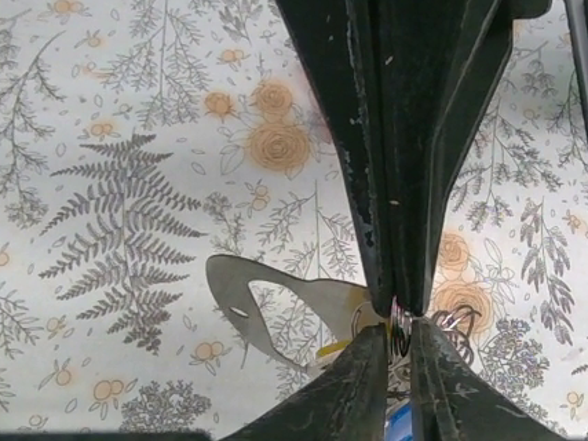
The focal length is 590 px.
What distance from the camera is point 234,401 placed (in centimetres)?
35.5

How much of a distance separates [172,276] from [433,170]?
0.299 m

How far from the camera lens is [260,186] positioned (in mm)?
420

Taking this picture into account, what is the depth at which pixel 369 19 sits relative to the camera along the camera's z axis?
0.105 metres

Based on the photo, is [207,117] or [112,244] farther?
[207,117]

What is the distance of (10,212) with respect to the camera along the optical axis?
1.365 ft

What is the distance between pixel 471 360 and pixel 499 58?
257 mm

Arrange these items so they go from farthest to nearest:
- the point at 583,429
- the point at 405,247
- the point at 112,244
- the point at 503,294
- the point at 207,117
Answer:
the point at 207,117
the point at 112,244
the point at 503,294
the point at 583,429
the point at 405,247

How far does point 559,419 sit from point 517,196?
160 millimetres

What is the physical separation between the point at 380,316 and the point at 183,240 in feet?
0.942

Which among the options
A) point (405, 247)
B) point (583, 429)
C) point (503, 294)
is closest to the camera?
point (405, 247)

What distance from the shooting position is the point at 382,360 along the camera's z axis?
0.129 meters

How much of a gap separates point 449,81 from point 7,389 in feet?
1.122

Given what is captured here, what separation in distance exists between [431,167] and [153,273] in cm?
30.4

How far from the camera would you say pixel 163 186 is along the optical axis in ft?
1.385

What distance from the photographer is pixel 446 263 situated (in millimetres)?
390

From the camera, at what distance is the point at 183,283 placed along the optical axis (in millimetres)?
390

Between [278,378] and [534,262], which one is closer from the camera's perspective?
[278,378]

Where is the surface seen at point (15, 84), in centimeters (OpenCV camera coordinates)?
(-19.0, -9.3, 46.2)

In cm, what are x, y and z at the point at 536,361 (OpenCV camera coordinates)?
(15.6, 9.1, 35.7)

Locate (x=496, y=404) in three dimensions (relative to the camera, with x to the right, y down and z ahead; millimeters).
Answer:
(31, 28, 85)

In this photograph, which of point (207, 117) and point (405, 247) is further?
point (207, 117)

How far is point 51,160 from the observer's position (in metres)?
0.433
